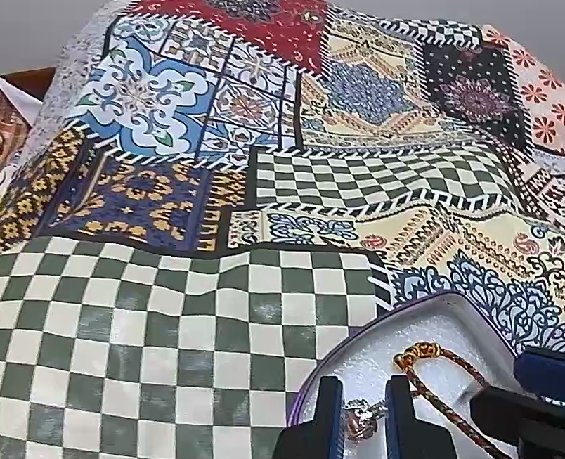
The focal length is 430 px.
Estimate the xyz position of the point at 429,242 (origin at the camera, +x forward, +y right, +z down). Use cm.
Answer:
(22.8, 8.1, 0.6)

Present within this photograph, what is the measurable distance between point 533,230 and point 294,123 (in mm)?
244

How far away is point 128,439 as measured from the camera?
0.143 meters

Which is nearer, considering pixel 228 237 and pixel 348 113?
pixel 228 237

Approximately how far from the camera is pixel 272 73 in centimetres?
44.4

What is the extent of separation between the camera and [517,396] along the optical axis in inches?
4.36

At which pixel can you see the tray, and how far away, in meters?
(442,332), 0.167 meters

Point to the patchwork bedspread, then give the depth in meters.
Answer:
(136, 363), 0.161 meters

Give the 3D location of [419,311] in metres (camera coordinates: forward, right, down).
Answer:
(0.166, 0.055, 0.033)

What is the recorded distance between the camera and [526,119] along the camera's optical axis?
505mm

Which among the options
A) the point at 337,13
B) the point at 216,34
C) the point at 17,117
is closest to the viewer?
the point at 216,34

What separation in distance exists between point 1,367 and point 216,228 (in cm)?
14.0

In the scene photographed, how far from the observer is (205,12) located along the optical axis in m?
0.450

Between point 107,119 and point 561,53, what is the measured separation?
158.8cm

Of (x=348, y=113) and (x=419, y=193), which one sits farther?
(x=348, y=113)

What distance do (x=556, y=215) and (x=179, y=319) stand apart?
32.3cm

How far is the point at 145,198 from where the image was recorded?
25.8 cm

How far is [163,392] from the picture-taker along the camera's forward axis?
0.516ft

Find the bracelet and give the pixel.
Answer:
(456, 395)

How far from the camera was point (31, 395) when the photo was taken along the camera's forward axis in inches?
5.46
